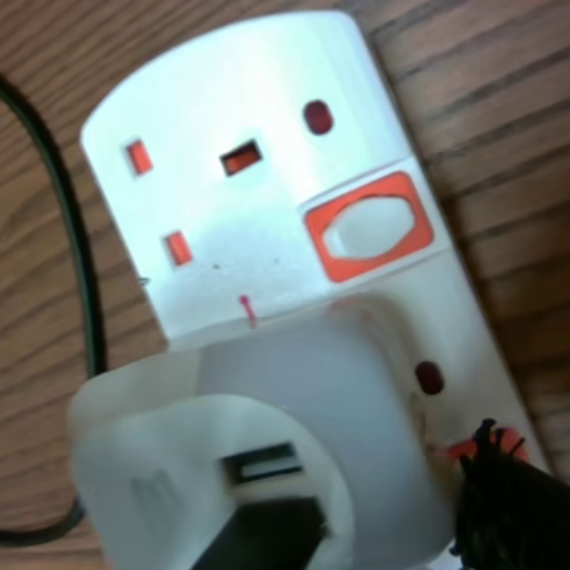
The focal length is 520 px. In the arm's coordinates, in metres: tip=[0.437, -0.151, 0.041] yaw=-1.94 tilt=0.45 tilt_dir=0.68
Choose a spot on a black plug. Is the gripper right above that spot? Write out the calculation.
Black plug: at (273, 526)
Going straight down, the gripper lands at: (217, 471)
Gap right in the image: about 0.015 m
Gap up in the image: about 0.005 m, ignoring height (the point only appears below the landing spot because of the viewpoint)
Image right, in the arm's axes = (cos(yaw), sin(yaw)) = (cos(-1.94), sin(-1.94)) = (-0.361, -0.933)
Image up, in the arm's axes = (-sin(yaw), cos(yaw)) = (0.933, -0.361)
Move = gap right * image right + gap up * image up = 0.015 * (-0.361, -0.933) + 0.005 * (0.933, -0.361) = (-0.001, -0.016) m
Target = tip + move = (0.437, -0.151) + (-0.001, -0.016) = (0.436, -0.167) m
Length of the move = sqrt((-0.001)^2 + (-0.016)^2) = 0.016 m
Lined up (within 0.02 m)? 0.016 < 0.02, so yes
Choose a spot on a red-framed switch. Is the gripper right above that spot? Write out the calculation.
Red-framed switch: at (363, 228)
Going straight down, the gripper lands at: (217, 471)
Gap right in the image: about 0.021 m
Gap up in the image: about 0.043 m
Image right, in the arm's axes = (cos(yaw), sin(yaw)) = (cos(-1.94), sin(-1.94)) = (-0.361, -0.933)
Image up, in the arm's axes = (-sin(yaw), cos(yaw)) = (0.933, -0.361)
Move = gap right * image right + gap up * image up = 0.021 * (-0.361, -0.933) + 0.043 * (0.933, -0.361) = (0.033, -0.035) m
Target = tip + move = (0.437, -0.151) + (0.033, -0.035) = (0.470, -0.186) m
Length of the move = sqrt(0.033^2 + (-0.035)^2) = 0.048 m
Lined up (within 0.02 m)? 0.048 >= 0.02, so no
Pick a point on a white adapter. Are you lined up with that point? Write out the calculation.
White adapter: at (239, 418)
Going straight down, the gripper lands at: (217, 471)
Gap right in the image: about 0.008 m
Gap up in the image: about 0.017 m
Image right, in the arm's axes = (cos(yaw), sin(yaw)) = (cos(-1.94), sin(-1.94)) = (-0.361, -0.933)
Image up, in the arm's axes = (-sin(yaw), cos(yaw)) = (0.933, -0.361)
Move = gap right * image right + gap up * image up = 0.008 * (-0.361, -0.933) + 0.017 * (0.933, -0.361) = (0.013, -0.014) m
Target = tip + move = (0.437, -0.151) + (0.013, -0.014) = (0.450, -0.165) m
Length of the move = sqrt(0.013^2 + (-0.014)^2) = 0.019 m
Lined up (within 0.02 m)? 0.019 < 0.02, so yes
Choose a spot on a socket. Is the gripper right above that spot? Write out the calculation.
Socket: at (255, 174)
Going straight down, the gripper lands at: (217, 471)
Gap right in the image: about -0.001 m
Gap up in the image: about 0.053 m
Image right, in the arm's axes = (cos(yaw), sin(yaw)) = (cos(-1.94), sin(-1.94)) = (-0.361, -0.933)
Image up, in the arm's axes = (-sin(yaw), cos(yaw)) = (0.933, -0.361)
Move = gap right * image right + gap up * image up = -0.001 * (-0.361, -0.933) + 0.053 * (0.933, -0.361) = (0.050, -0.018) m
Target = tip + move = (0.437, -0.151) + (0.050, -0.018) = (0.487, -0.169) m
Length of the move = sqrt(0.050^2 + (-0.018)^2) = 0.053 m
Lined up (within 0.02 m)? 0.053 >= 0.02, so no
